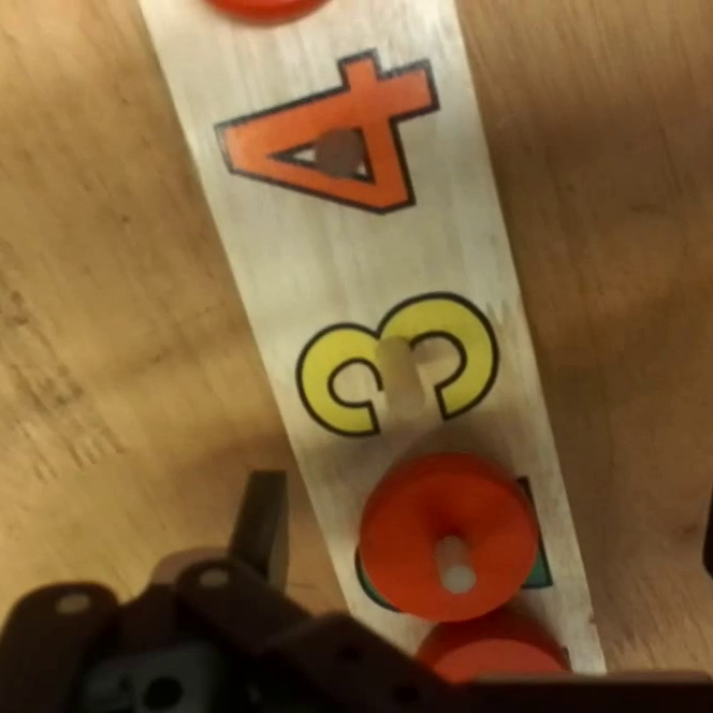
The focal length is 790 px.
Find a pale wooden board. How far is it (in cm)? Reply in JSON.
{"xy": [369, 259], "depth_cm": 16.3}
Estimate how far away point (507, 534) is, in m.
0.158
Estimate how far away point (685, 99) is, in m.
0.155
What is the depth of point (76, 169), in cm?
16.0
